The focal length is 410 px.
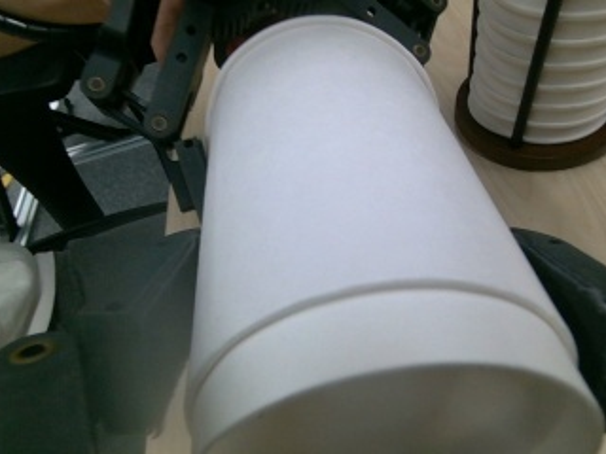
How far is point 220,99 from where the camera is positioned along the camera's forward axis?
0.12m

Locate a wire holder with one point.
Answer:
(538, 142)

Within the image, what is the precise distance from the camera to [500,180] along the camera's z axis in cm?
25.7

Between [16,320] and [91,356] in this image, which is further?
[16,320]

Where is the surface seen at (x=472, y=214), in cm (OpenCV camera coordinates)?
(2.9, -0.2, 7.0)

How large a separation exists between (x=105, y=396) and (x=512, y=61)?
0.24m

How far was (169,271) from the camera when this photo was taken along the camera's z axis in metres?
0.08

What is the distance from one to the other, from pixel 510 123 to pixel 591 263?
0.20m

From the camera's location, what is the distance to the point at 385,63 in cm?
10.4

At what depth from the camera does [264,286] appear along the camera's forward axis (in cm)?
6.0

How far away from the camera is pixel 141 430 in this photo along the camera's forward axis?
0.07 metres

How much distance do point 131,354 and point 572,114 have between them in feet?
0.85

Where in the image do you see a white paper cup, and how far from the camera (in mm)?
(334, 218), 64 mm

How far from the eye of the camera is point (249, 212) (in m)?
0.07

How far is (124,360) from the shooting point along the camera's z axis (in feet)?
0.21

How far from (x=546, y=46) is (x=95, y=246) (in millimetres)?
399

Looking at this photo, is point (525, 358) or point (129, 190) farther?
point (129, 190)

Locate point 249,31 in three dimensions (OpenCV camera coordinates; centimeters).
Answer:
(-2.0, -7.3, 15.3)
